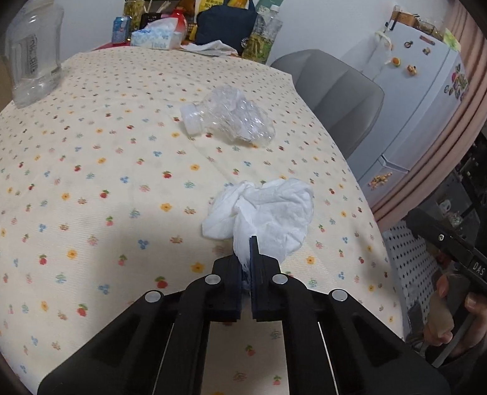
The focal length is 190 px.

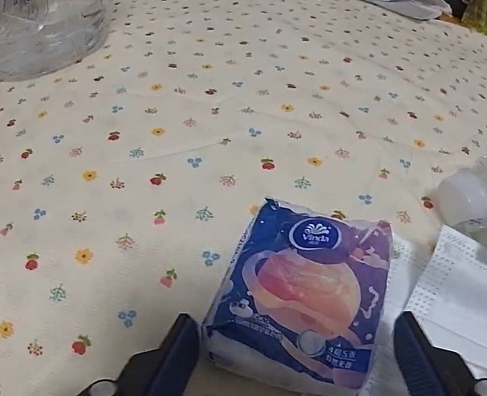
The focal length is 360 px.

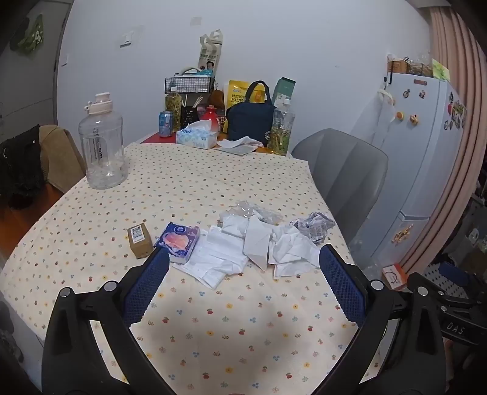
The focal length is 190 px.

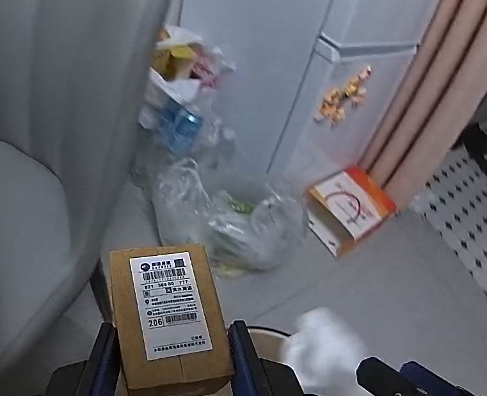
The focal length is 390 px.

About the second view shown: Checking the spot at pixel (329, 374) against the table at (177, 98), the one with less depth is the spot at pixel (329, 374).
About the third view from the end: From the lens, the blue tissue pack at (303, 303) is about 0.115m away.
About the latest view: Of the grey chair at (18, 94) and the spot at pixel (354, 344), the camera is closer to the grey chair at (18, 94).
